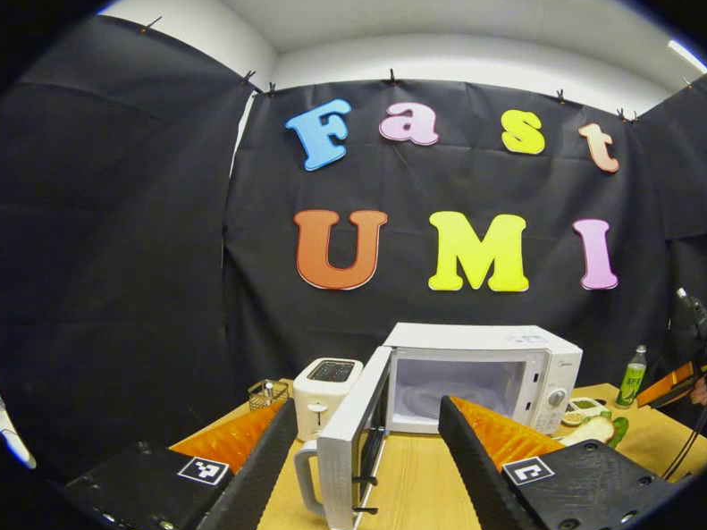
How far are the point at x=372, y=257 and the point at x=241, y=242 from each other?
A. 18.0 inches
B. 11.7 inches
A
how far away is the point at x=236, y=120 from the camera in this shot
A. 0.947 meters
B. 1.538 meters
A
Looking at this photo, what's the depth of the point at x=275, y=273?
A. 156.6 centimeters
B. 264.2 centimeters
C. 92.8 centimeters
C
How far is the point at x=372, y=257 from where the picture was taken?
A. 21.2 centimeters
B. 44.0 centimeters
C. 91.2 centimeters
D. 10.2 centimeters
C
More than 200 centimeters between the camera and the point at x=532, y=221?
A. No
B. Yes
A
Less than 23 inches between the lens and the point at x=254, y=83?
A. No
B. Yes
A
